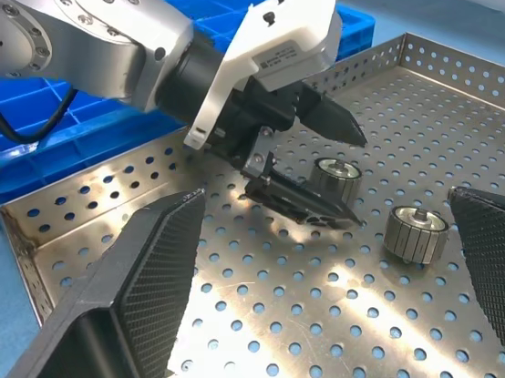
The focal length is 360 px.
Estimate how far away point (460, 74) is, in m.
0.396
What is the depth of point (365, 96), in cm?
39.3
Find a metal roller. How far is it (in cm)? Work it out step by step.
Position in the image: (416, 234)
Edges: (386, 228), (446, 242)
Span in the image = sqrt((446 - 386)^2 + (242 - 228)^2) = 62 px
Physical span: about 3.5 cm
Depth = focal length * physical span / span in the image = 360 * 3.5 / 62 = 20.3 cm
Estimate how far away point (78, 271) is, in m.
0.222
